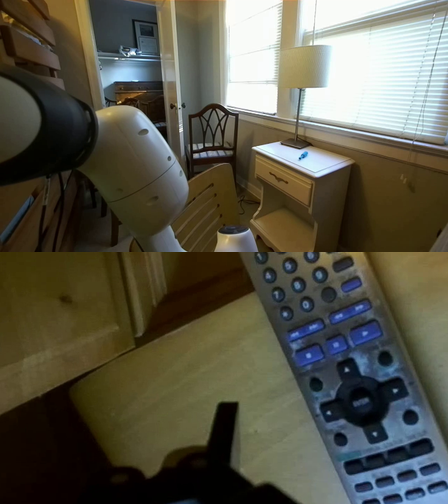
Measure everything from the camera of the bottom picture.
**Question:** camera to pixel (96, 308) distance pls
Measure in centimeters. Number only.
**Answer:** 22.9

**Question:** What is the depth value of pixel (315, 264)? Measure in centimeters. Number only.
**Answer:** 18.6

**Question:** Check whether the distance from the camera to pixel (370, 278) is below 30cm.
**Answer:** yes

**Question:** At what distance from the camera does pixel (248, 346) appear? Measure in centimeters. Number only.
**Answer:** 22.8

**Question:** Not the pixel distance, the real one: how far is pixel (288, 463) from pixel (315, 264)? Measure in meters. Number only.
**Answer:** 0.106

